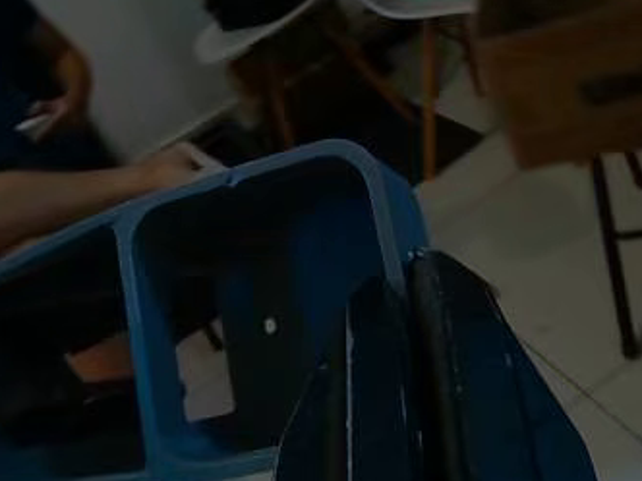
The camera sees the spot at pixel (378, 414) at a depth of 3in.
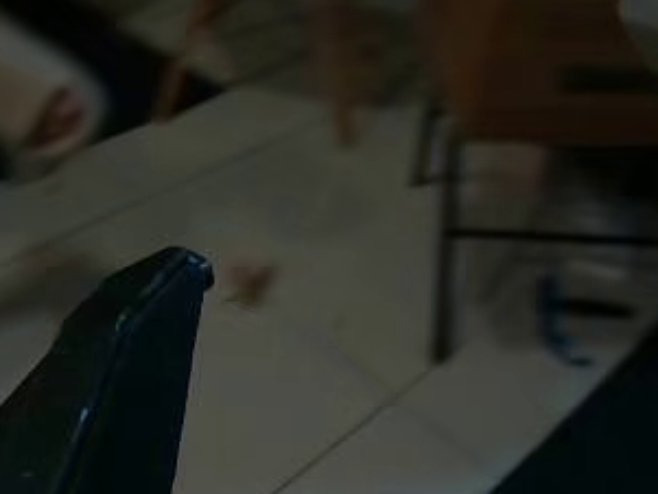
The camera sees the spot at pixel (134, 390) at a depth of 3in.
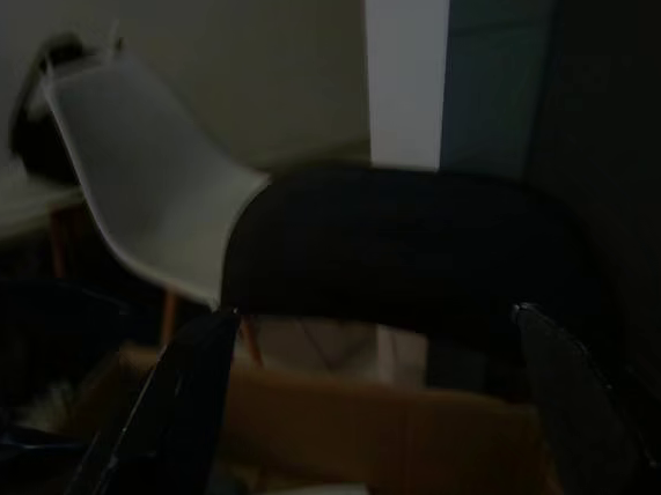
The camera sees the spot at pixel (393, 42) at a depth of 20in.
